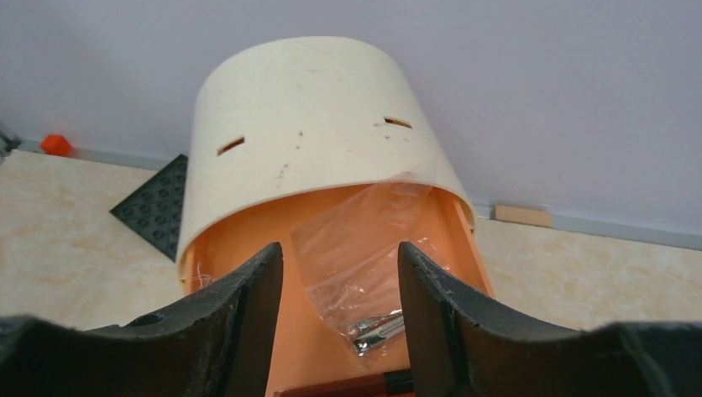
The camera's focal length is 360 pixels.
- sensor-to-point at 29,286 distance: 0.434 m
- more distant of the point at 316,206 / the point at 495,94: the point at 495,94
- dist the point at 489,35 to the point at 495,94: 0.067 m
